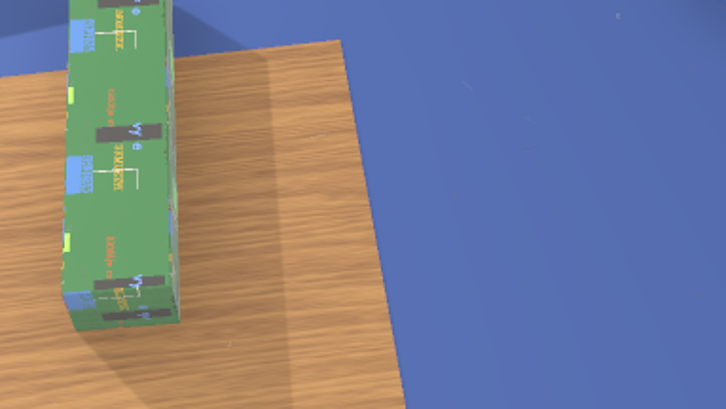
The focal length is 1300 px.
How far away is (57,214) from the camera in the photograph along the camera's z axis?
64.5cm

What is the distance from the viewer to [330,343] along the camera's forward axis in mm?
616

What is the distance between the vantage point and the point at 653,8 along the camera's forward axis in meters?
0.72

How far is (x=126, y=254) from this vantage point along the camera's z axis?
1.931 feet

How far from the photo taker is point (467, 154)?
0.67 m

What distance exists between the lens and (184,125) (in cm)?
67.2

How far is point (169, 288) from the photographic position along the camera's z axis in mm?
584

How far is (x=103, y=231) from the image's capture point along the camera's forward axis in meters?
0.59
